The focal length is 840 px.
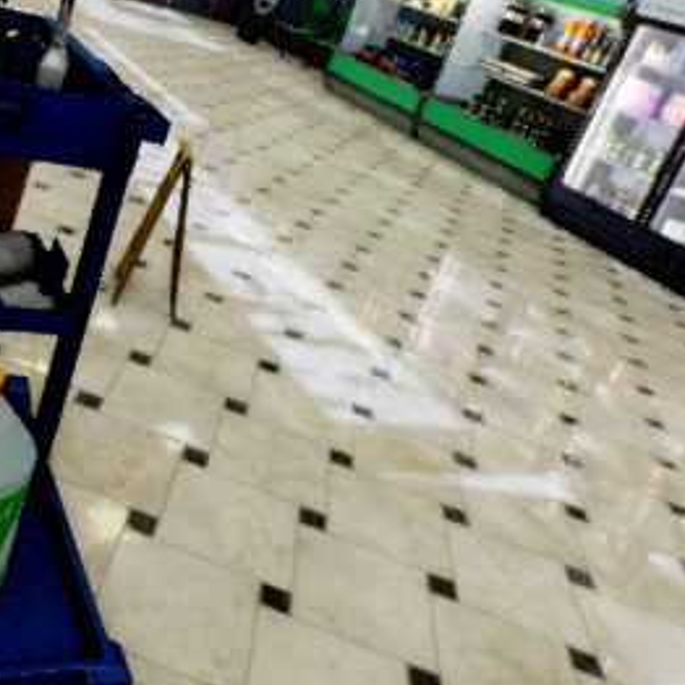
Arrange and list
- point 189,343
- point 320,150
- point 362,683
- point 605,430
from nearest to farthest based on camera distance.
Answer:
1. point 362,683
2. point 189,343
3. point 605,430
4. point 320,150

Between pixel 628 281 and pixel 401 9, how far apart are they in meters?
6.21

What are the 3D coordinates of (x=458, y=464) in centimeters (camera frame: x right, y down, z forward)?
(42, 47, 367)

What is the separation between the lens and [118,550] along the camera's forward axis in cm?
240

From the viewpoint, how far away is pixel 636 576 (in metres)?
3.46

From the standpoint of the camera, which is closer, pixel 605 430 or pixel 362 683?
pixel 362 683

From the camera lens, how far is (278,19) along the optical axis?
14.7 m

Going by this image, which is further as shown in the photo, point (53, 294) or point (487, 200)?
point (487, 200)

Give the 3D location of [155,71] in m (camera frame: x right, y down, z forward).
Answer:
(-2.13, -3.10, 9.08)

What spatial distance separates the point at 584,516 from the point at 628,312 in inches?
131

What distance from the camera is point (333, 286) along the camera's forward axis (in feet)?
16.3

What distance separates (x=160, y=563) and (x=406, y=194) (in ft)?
18.9

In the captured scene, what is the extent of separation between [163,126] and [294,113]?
8049 millimetres

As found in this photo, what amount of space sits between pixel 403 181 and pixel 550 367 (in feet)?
11.7

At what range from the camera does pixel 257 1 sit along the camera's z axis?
1422cm

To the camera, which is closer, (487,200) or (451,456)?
(451,456)

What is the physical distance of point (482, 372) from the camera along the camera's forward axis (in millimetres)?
4640

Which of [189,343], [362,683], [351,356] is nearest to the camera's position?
[362,683]

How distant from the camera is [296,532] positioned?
111 inches

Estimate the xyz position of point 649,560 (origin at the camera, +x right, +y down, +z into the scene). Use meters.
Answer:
(1.08, 0.78, 3.60)

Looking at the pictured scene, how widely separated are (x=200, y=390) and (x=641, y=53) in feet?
21.8

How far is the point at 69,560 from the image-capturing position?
210 centimetres

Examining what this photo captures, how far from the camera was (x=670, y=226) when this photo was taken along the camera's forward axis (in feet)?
26.0
